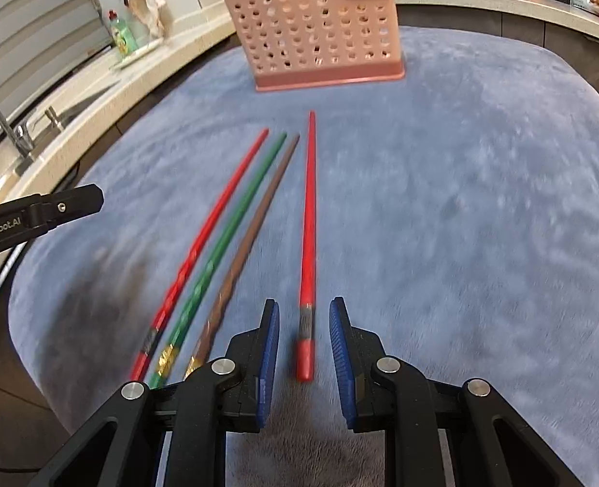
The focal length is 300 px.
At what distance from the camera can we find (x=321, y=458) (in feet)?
0.361

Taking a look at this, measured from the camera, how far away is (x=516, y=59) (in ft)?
0.909

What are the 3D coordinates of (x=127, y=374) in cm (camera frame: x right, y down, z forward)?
(-11.0, 8.4, 15.5)

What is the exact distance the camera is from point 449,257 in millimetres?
152

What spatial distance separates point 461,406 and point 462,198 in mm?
144

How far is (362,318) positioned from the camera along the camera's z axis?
147 mm

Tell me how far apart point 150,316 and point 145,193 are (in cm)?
14.1

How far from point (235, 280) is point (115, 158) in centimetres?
30.7

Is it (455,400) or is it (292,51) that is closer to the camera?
(455,400)

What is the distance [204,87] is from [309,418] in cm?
46.3

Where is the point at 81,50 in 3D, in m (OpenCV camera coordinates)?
(-0.798, -0.692, 0.692)

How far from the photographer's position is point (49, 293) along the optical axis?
0.224m

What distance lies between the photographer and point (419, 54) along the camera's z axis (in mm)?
320

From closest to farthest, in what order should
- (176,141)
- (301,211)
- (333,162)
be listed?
(301,211)
(333,162)
(176,141)

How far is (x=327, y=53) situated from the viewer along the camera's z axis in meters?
0.275

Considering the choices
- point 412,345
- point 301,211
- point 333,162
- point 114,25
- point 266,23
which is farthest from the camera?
point 114,25

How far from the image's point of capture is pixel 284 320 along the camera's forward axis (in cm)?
15.7

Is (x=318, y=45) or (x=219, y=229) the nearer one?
(x=219, y=229)

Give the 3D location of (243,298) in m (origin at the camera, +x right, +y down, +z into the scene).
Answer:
(-0.033, 0.032, 0.171)

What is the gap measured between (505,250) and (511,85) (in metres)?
0.237

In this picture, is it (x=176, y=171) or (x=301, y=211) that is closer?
(x=301, y=211)

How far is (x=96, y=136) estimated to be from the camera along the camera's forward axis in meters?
0.389

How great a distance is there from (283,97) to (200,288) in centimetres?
23.9
